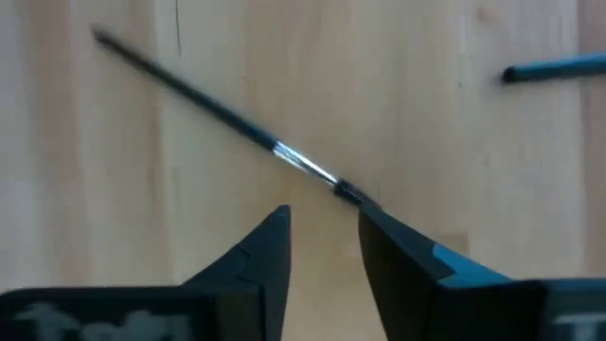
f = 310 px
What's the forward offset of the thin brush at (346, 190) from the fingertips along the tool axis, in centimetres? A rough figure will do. About 2 centimetres.
